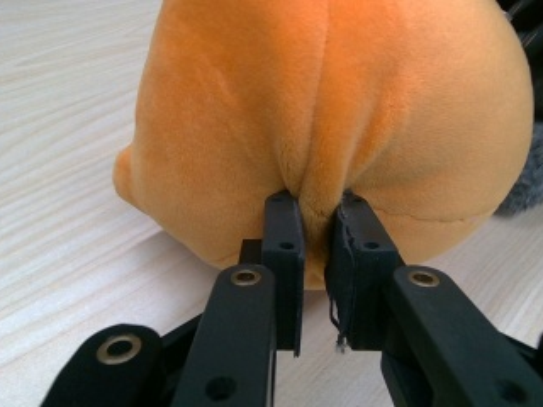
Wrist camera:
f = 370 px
Query: How far is the point at column 133, row 99 from where the picture was taken in cm?
Result: around 22.4 cm
Query: How far is the point at column 41, row 117 from where the picture was taken in cm?
Result: around 20.5 cm
Query: How far is the point at column 139, row 326 from where the picture was taken in cm?
Result: around 6.1 cm
Query: How far is the point at column 472, row 122 from where the picture was taken in cm?
Result: around 10.6 cm
Query: How far is the point at column 19, row 109 from where the picture was taken in cm?
Result: around 20.8 cm
Query: How far is the point at column 116, row 44 from where the picture was taken in cm?
Result: around 26.0 cm
Query: What's the distance between the point at column 17, row 348 and the point at column 133, row 99 in cm?
Result: around 14.8 cm
